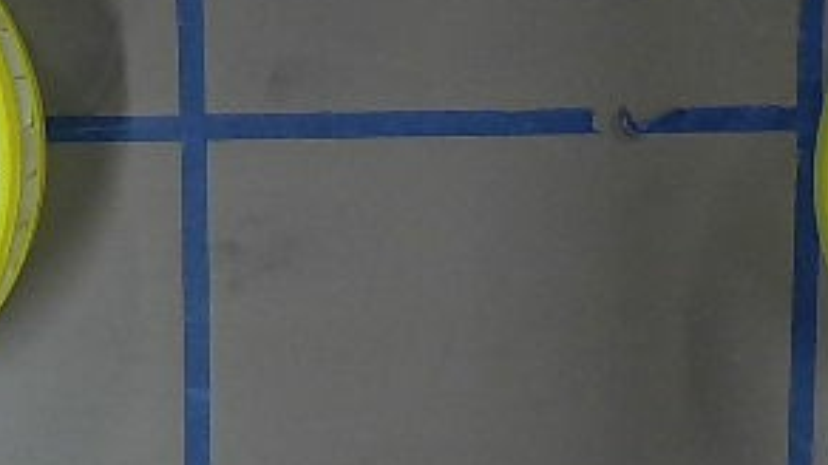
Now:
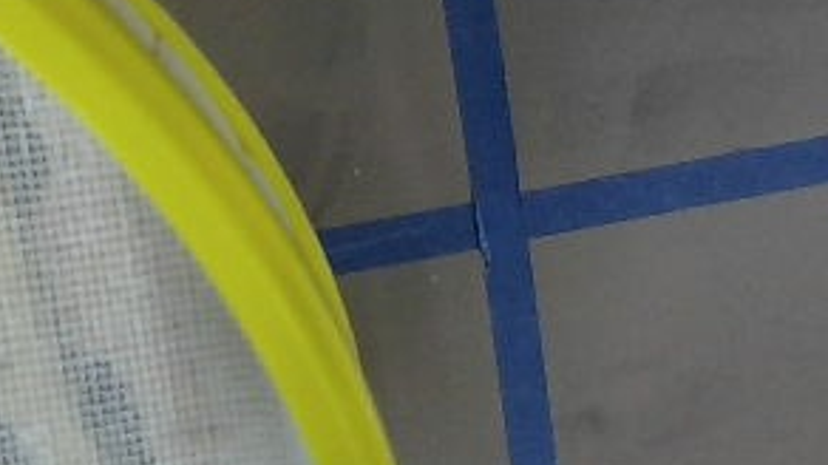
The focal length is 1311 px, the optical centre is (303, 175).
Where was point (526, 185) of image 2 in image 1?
[209, 110]
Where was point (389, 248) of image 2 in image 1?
[131, 132]
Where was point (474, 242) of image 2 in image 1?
[178, 137]
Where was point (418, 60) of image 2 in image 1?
[160, 35]
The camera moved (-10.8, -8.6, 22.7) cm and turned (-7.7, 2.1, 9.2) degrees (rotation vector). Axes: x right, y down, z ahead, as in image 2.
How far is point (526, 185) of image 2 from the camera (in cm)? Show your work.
Match in image 1: (209, 110)
Lens distortion: small
With the camera's turn undone = (209, 110) rotated by (7.7, -2.1, -9.2) degrees = (135, -48)
Shift in x = 135 - 526 = -391 px
Pixels from centre = 135 - 303 = -168 px
Depth = (focal length × move right - pixels from centre × move ahead) / shift = (1311 × (-10.8) - (-168) × 22.7) / (-391) = (-14158.8 - (-3813.6)) / (-391) = -10345.2 / (-391) = 26.5 cm
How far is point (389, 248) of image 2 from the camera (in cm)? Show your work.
Match in image 1: (131, 132)
Lens distortion: small
With the camera's turn undone = (131, 132) rotated by (7.7, -2.1, -9.2) degrees = (61, -14)
Shift in x = 61 - 389 = -328 px
Pixels from centre = 61 - 303 = -242 px
Depth = (focal length × move right - pixels from centre × move ahead) / shift = (1311 × (-10.8) - (-242) × 22.7) / (-328) = (-14158.8 - (-5493.4)) / (-328) = -8665.4 / (-328) = 26.4 cm
